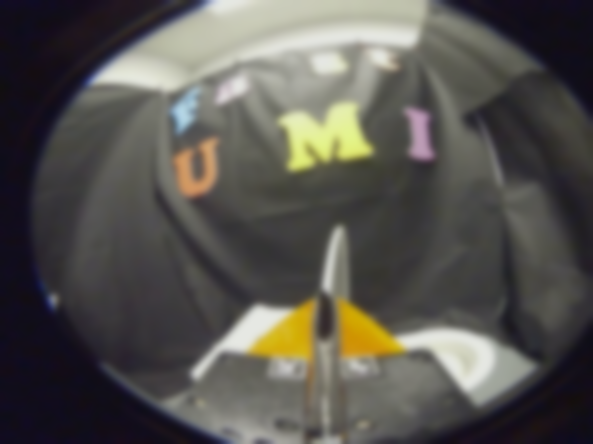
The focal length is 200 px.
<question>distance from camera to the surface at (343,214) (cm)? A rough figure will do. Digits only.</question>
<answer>93</answer>
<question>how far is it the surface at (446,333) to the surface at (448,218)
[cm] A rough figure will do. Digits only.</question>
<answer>69</answer>
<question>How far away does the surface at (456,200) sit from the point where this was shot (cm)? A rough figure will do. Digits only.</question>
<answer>77</answer>
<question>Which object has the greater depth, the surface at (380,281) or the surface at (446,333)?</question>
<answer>surface at (380,281)</answer>
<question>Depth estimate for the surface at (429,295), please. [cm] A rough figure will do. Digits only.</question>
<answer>90</answer>
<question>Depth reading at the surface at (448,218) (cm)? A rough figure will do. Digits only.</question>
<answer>81</answer>
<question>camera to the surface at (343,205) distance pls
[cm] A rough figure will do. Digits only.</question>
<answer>92</answer>
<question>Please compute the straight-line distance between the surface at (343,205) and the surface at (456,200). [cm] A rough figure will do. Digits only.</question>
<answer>61</answer>
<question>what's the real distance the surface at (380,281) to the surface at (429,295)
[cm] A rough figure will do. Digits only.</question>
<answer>35</answer>
